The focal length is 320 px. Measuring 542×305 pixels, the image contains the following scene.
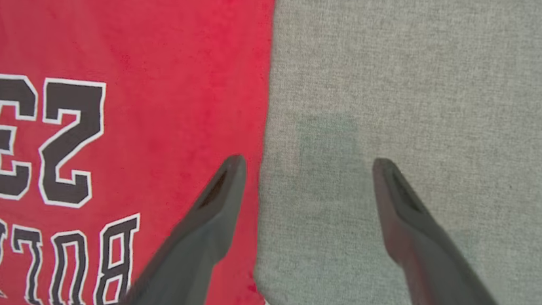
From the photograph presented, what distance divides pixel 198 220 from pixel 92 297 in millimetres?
181

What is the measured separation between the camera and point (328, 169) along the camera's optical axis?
186 millimetres

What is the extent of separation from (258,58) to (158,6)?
0.227 feet

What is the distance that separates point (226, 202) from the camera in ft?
0.297

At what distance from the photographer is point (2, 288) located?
0.229 metres

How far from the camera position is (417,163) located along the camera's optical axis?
179mm

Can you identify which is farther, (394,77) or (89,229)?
(89,229)

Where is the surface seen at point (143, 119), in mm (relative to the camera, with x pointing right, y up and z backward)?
(-77, 20, -199)

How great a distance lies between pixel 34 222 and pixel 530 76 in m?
0.316

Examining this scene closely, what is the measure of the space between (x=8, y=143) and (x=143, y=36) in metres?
0.113

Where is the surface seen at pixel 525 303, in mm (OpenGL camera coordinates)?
(150, -90, -180)

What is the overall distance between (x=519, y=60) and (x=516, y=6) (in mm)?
31

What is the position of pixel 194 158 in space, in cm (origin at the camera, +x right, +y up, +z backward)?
(-4.5, -0.3, -19.6)

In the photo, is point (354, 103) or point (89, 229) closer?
point (354, 103)

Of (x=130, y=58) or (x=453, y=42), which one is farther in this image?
(x=130, y=58)

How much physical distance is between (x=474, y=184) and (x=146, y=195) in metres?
0.194

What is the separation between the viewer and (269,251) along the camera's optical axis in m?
0.197

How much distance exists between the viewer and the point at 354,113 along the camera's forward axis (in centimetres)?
18.1

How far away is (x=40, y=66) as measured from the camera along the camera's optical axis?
0.678 feet

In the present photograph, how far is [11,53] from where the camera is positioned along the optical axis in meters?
0.209

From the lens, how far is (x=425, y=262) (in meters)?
0.070
